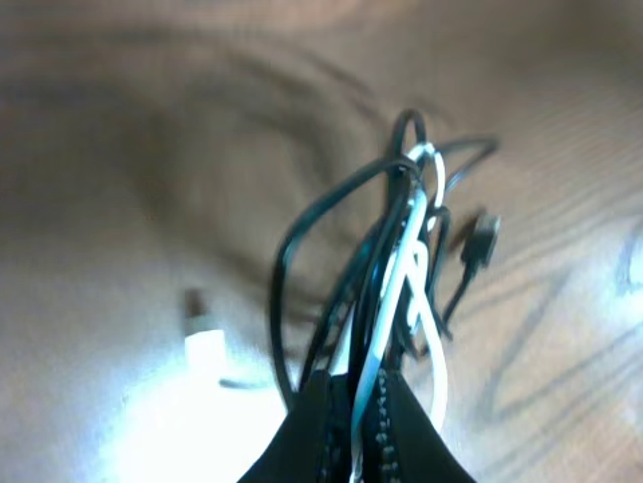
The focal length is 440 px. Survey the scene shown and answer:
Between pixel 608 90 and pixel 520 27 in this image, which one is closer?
pixel 520 27

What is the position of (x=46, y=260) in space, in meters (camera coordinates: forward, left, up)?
(0.177, 0.106, -0.008)

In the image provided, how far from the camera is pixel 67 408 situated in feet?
0.582

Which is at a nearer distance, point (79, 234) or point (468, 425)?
point (79, 234)

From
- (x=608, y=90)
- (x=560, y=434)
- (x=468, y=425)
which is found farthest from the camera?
(x=608, y=90)

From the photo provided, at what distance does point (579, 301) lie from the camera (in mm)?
268

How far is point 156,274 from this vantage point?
0.620 ft

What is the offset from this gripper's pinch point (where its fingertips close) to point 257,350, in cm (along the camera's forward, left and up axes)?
(10.7, 3.6, -1.6)

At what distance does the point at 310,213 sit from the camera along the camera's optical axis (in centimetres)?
21.1

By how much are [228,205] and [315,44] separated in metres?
0.090

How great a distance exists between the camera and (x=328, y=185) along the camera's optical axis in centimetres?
21.5

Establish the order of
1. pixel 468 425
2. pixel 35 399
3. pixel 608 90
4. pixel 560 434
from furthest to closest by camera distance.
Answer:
1. pixel 608 90
2. pixel 560 434
3. pixel 468 425
4. pixel 35 399

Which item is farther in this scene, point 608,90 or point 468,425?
point 608,90

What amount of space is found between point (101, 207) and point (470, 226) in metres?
0.183

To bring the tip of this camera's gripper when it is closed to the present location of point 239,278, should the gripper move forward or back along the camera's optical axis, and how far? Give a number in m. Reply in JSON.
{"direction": "forward", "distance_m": 0.105}

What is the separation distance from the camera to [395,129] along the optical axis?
227 millimetres

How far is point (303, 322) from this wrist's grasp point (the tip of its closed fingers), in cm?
11.5

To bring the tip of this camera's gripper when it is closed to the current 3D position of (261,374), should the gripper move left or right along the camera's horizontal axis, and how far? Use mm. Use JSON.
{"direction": "left", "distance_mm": 34}

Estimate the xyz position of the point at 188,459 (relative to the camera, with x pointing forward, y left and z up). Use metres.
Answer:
(0.191, 0.057, -0.093)

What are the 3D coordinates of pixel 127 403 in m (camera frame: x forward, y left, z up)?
(0.184, 0.079, -0.066)

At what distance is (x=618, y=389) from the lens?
27.8cm

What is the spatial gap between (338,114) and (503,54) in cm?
11.7

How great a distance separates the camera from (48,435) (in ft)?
0.575

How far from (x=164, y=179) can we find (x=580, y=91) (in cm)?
26.2

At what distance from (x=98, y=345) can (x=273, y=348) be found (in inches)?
2.80

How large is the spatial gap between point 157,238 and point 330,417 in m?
0.136

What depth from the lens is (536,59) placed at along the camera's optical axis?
26.0 centimetres
